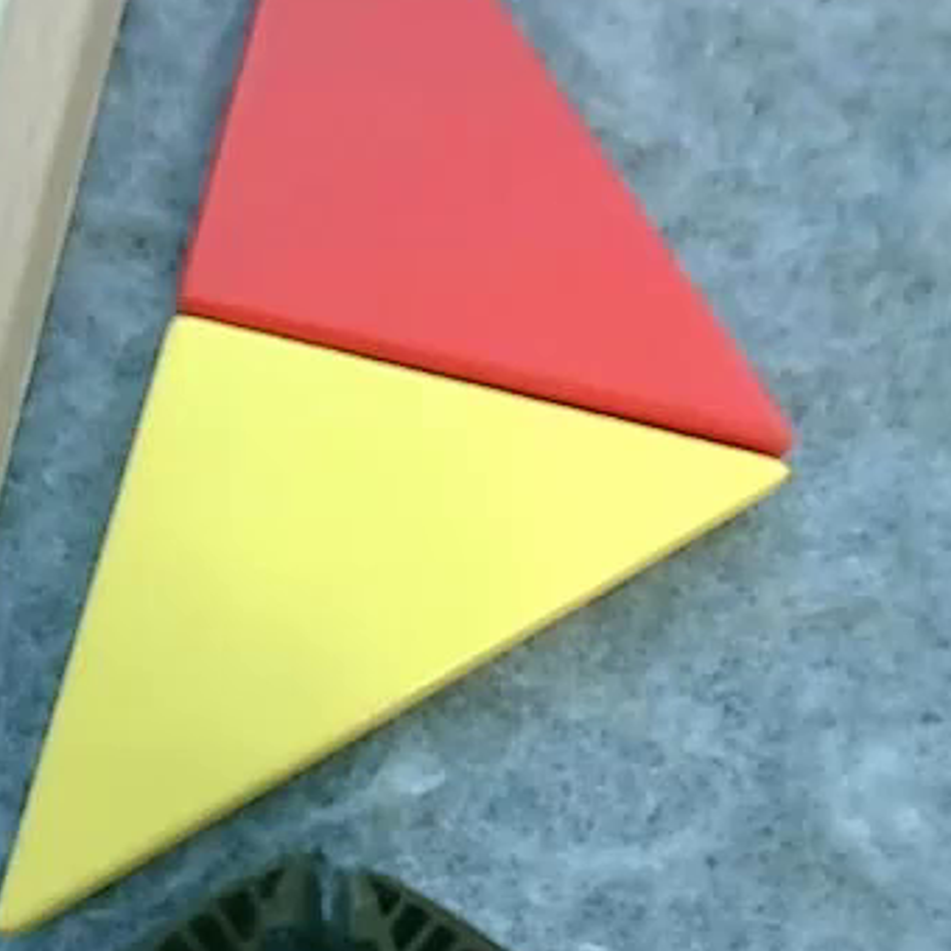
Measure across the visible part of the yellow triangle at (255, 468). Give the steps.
Real size: about 4.8 cm
Endpoints: (173, 329), (399, 712)
Apparent size = sqrt((399 - 173)^2 + (712 - 329)^2) = 445 px
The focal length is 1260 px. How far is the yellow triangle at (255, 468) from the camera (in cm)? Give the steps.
Distance = focal length * real size / apparent size = 1260 * 4.8 / 445 = 13.6 cm
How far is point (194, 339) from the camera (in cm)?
13.4
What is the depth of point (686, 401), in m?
0.134
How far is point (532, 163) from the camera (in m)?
0.138
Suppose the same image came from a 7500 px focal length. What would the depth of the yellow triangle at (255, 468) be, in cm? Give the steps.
Distance = focal length * real size / apparent size = 7500 * 4.8 / 445 = 80.9 cm
